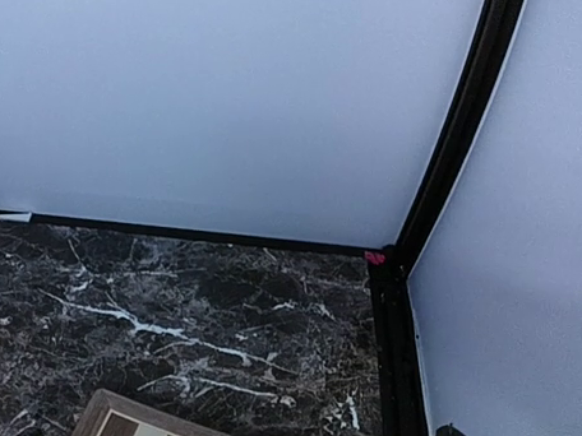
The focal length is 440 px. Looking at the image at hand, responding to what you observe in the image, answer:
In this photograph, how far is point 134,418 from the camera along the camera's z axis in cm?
36.7

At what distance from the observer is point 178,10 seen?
1.332 feet

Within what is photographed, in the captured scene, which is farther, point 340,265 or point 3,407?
point 340,265

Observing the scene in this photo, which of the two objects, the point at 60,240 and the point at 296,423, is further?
the point at 60,240

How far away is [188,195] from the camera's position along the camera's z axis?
573 mm

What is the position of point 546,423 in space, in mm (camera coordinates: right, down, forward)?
(210, 159, 284)

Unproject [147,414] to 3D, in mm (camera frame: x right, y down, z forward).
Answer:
(-134, 189, 373)

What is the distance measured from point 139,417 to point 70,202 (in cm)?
34.7

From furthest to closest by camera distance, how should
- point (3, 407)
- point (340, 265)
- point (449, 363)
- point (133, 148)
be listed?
point (340, 265), point (133, 148), point (449, 363), point (3, 407)

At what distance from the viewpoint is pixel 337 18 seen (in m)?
0.416

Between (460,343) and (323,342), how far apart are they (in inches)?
6.23

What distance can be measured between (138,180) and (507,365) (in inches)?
19.12

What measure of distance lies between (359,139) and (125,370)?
0.375m

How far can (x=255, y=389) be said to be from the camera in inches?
17.21

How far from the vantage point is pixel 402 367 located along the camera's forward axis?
0.493 meters

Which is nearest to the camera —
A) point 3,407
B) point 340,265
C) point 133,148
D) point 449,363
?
point 3,407

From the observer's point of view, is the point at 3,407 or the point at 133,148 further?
the point at 133,148

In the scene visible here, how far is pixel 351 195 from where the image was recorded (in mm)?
575

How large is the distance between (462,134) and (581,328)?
0.274 meters

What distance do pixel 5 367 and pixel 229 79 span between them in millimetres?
411

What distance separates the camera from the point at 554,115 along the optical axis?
335mm

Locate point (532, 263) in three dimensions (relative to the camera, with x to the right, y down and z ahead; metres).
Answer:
(0.218, 0.038, 0.352)

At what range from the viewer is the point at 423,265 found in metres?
0.596
